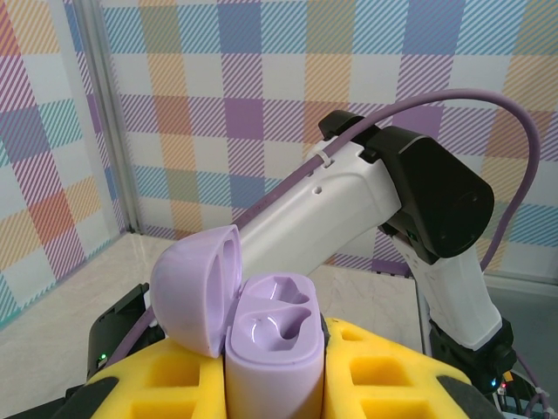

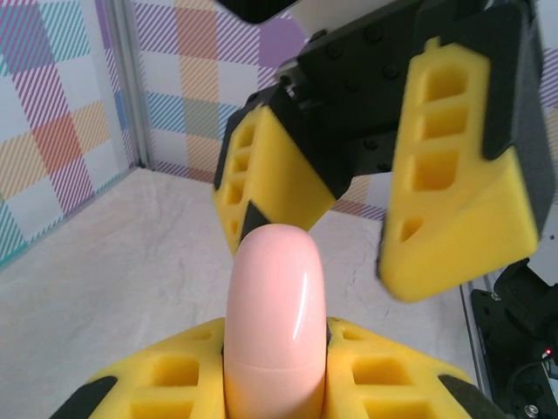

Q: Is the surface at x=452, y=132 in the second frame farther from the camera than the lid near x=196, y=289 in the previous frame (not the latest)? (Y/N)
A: Y.
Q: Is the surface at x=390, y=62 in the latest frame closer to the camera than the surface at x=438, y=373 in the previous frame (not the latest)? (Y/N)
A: N.
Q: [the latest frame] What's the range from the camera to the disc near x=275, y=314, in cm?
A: 6.0 cm.
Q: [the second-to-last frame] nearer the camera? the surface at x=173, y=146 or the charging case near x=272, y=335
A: The charging case near x=272, y=335.
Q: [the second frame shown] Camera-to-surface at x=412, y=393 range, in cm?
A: 5.6 cm.
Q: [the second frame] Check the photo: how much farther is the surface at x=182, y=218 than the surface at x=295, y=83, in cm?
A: 52.1 cm.
